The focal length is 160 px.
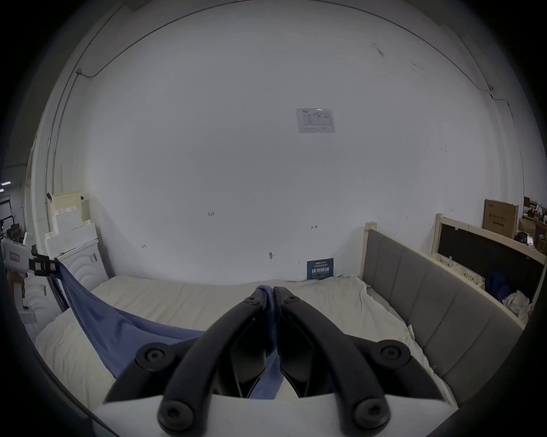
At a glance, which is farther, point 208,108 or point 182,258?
point 182,258

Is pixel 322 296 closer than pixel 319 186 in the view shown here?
Yes

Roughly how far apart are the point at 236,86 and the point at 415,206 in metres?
1.512

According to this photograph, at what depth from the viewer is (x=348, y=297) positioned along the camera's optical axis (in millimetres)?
714

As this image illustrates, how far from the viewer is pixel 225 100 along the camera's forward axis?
0.803 m

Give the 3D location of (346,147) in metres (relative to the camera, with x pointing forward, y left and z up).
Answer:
(0.858, -0.444, 0.436)

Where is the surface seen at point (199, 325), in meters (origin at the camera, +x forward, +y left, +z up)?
(0.601, 0.349, -0.498)

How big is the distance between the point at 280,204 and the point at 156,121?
42.43 inches

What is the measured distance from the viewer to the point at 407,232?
95.3 centimetres

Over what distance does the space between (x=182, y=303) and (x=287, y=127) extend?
1.186 m

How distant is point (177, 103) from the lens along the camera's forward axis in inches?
31.24

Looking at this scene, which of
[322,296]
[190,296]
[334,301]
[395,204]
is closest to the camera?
[334,301]

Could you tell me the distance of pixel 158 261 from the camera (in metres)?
1.007

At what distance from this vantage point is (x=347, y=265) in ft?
3.269

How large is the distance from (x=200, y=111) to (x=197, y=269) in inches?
41.67

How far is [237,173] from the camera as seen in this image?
0.896 meters

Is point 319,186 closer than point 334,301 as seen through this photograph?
No

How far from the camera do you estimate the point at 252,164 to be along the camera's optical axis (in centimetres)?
88.6

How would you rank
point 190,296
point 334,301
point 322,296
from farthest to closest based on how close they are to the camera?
point 190,296
point 322,296
point 334,301

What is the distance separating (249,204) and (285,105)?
2.108ft

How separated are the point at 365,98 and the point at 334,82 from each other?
9.44 inches

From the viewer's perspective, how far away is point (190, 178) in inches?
35.37

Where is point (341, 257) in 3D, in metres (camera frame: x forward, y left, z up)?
(0.985, -0.446, -0.250)
